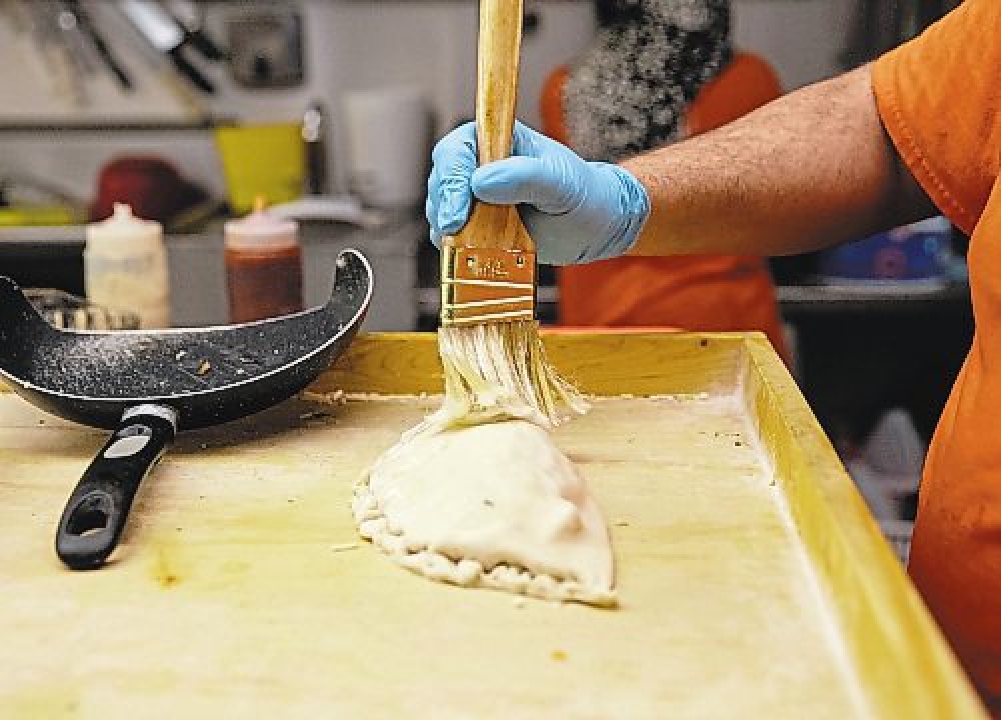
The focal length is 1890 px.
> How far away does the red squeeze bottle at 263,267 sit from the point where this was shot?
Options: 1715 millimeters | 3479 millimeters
1715 millimeters
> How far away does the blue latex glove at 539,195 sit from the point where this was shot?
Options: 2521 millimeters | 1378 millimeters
1378 millimeters
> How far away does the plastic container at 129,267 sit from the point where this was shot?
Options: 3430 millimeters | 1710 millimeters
1710 millimeters
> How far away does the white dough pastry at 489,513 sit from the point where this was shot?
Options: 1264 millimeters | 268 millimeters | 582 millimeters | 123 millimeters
1264 millimeters
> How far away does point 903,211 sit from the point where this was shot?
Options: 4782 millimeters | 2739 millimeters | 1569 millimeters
1569 millimeters
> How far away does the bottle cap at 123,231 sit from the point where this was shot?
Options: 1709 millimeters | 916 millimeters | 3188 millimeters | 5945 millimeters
1709 millimeters
